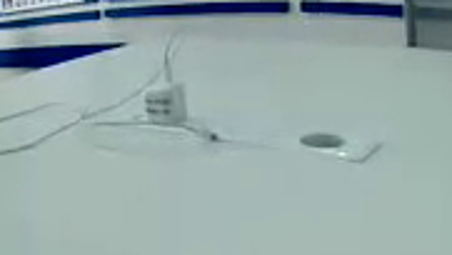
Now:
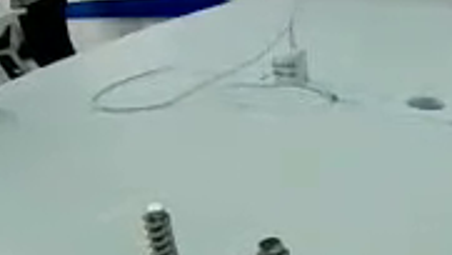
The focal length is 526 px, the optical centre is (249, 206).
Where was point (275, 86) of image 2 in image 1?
[148, 125]
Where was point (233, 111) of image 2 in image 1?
[95, 154]
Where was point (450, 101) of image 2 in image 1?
[352, 138]
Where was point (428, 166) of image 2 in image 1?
[317, 214]
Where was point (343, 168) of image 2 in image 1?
[207, 220]
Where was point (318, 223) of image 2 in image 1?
out of view
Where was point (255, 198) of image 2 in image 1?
out of view
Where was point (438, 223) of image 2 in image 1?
out of view
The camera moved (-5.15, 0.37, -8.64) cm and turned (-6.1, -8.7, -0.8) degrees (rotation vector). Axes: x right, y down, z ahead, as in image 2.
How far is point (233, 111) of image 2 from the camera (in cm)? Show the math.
Same point in image 1: (95, 154)
Lens distortion: too large to triangulate
Estimated depth: about 55.9 cm
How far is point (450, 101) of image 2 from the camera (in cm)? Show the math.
Same point in image 1: (352, 138)
Lens distortion: too large to triangulate
Estimated depth: about 52.7 cm
